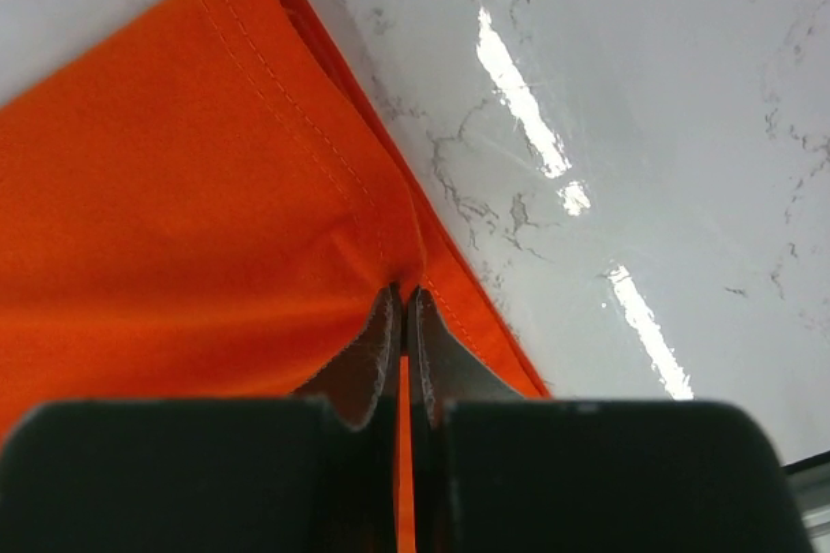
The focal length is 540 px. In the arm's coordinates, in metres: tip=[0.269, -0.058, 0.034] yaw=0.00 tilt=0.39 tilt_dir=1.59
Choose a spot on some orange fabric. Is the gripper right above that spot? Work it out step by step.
Orange fabric: pixel (201, 204)
Spot straight below the gripper: (406, 268)
Error right in the picture ≈ -0.059 m
Error up in the picture ≈ 0.022 m
Picture right, in the arm's axes = (cos(yaw), sin(yaw)) = (cos(0.00), sin(0.00)) = (1.000, 0.000)
Picture up, in the arm's axes = (-sin(yaw), cos(yaw)) = (0.000, 1.000)
Move = error right * picture right + error up * picture up = -0.059 * (1.000, 0.000) + 0.022 * (0.000, 1.000) = (-0.059, 0.022) m
New position = tip + move = (0.269, -0.058) + (-0.059, 0.022) = (0.210, -0.036) m
Length of the move = sqrt((-0.059)^2 + 0.022^2) = 0.063 m
Lined up (within 0.02 m)? 0.063 >= 0.02, so no
